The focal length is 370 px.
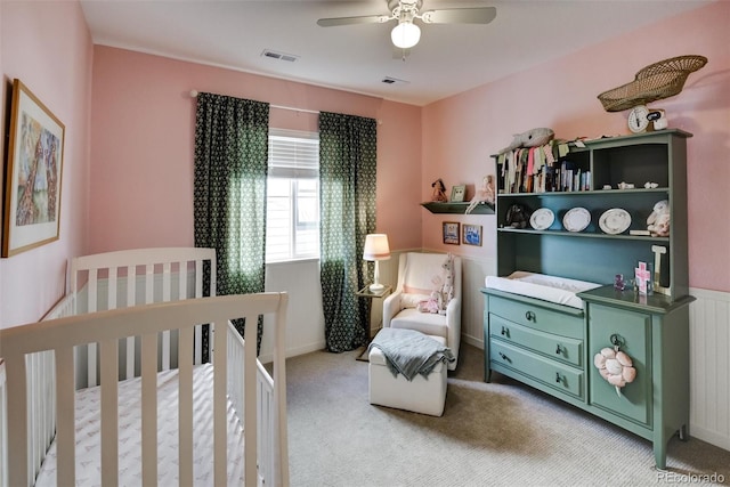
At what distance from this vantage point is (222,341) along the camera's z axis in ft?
3.38

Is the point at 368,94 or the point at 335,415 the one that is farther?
the point at 368,94

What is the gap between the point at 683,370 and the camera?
2.18 m

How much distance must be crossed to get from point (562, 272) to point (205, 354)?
291cm

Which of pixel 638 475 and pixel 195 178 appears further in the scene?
pixel 195 178

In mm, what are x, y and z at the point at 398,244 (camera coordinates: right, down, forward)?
(372, 13, 4098)

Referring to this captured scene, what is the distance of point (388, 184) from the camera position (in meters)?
3.99

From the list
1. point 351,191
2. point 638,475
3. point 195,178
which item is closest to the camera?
point 638,475

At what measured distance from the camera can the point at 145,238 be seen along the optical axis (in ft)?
9.17

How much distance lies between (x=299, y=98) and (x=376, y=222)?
4.71 feet

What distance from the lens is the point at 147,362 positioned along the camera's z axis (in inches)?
36.6

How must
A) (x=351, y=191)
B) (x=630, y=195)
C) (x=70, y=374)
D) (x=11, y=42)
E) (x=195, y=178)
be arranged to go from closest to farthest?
1. (x=70, y=374)
2. (x=11, y=42)
3. (x=630, y=195)
4. (x=195, y=178)
5. (x=351, y=191)

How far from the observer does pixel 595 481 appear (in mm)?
1869

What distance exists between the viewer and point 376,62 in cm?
296

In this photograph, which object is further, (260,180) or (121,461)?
(260,180)

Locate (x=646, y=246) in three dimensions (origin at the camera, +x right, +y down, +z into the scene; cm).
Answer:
(185, 2, 244)

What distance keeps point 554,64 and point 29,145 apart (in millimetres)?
3328

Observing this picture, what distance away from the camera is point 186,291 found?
9.17ft

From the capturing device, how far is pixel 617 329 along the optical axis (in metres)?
2.11

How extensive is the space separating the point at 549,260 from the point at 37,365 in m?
3.21

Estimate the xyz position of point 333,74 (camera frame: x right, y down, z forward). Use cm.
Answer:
(-27, -148, 324)

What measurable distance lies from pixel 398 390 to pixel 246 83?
275cm

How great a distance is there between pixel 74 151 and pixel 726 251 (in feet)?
12.4
